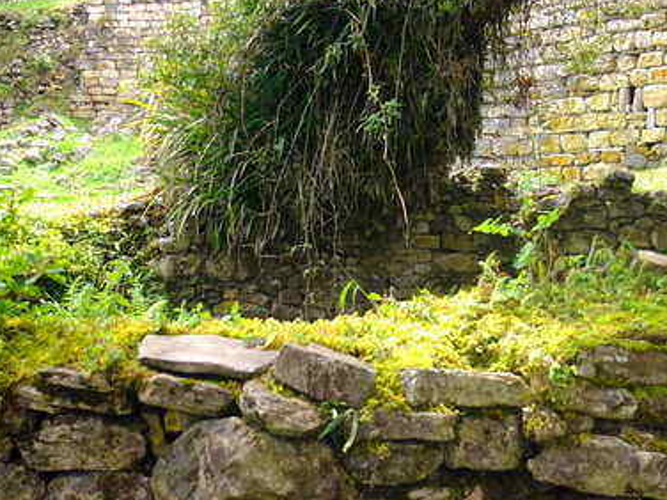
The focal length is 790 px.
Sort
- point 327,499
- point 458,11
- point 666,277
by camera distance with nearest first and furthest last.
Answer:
point 327,499, point 666,277, point 458,11

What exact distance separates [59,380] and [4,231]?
589 millimetres

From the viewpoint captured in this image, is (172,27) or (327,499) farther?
(172,27)

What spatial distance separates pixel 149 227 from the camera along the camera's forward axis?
186 inches

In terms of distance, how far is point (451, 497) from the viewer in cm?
193

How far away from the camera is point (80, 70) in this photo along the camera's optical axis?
14297 millimetres

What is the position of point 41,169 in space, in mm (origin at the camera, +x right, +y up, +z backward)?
(-3447, 965, -9484)

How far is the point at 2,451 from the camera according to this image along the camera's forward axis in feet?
6.63

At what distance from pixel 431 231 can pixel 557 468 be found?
3009 millimetres

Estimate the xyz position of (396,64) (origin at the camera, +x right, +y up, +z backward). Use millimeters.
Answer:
(343, 1004, -4235)

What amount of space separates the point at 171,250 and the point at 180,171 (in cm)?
46

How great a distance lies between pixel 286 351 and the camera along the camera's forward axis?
1940 millimetres

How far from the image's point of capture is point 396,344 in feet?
6.90

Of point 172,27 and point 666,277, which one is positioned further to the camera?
point 172,27

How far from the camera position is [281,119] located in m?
4.41

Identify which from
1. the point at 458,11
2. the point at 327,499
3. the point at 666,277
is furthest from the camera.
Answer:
the point at 458,11

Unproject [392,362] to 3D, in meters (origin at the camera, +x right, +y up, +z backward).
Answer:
(0.15, -0.28, -1.99)

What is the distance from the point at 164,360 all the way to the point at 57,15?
1420 cm

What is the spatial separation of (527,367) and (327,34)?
8.96 ft

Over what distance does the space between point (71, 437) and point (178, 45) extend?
3214 mm

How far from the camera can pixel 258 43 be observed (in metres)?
4.28

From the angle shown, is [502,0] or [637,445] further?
[502,0]

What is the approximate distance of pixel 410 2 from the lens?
13.6 ft
